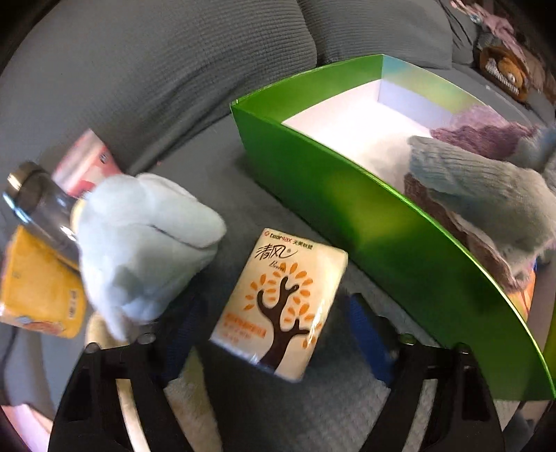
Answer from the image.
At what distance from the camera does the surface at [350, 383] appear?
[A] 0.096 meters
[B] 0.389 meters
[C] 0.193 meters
[A] 0.096 meters

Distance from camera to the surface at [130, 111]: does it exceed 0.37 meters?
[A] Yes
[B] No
[B] No

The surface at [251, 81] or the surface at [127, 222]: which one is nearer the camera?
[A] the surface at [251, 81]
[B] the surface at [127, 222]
[B] the surface at [127, 222]

